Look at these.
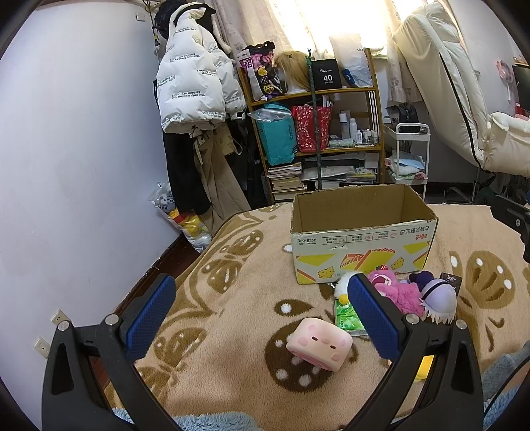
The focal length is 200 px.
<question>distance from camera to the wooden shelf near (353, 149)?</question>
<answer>97.3 cm.</answer>
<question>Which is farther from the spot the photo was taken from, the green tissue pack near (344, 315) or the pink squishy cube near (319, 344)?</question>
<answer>The green tissue pack.</answer>
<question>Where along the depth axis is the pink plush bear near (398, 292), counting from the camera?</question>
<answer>22.1 cm.</answer>
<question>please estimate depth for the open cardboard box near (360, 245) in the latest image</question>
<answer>28.0 cm.</answer>
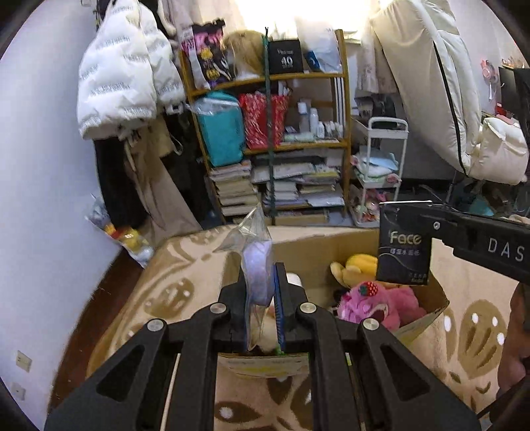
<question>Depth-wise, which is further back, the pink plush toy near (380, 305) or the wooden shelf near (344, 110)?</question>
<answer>The wooden shelf.</answer>
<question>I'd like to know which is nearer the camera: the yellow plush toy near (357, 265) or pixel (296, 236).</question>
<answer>The yellow plush toy near (357, 265).</answer>
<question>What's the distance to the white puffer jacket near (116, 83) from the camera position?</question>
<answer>40.9 cm.</answer>
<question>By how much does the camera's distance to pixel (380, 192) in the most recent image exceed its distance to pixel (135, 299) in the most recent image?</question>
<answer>76.7 cm.</answer>
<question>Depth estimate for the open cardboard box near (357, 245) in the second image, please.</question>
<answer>25.4 cm.</answer>
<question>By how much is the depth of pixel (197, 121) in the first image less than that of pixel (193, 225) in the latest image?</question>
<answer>30.7 cm.</answer>
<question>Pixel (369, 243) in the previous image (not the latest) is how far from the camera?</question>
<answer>27.6 cm.</answer>
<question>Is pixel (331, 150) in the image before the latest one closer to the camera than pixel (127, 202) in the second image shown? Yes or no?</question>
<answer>No.</answer>
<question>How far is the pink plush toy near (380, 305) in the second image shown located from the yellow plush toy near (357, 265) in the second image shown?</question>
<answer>7.7 cm.</answer>
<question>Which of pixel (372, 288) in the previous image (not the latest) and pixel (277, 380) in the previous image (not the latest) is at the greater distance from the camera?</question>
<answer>Pixel (277, 380) in the previous image (not the latest).</answer>
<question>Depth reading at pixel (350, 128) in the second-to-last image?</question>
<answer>101.7 cm.</answer>
